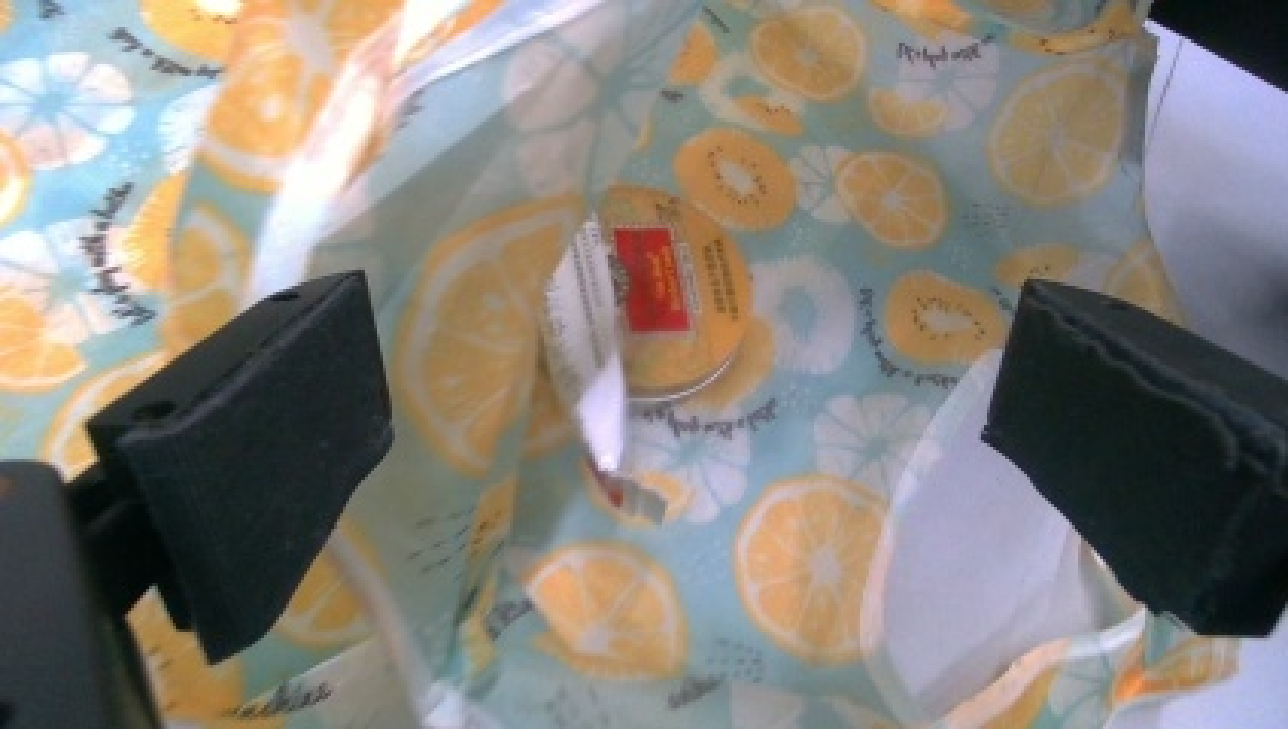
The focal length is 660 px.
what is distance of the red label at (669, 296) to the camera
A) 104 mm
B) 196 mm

B)

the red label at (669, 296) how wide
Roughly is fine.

16 mm.

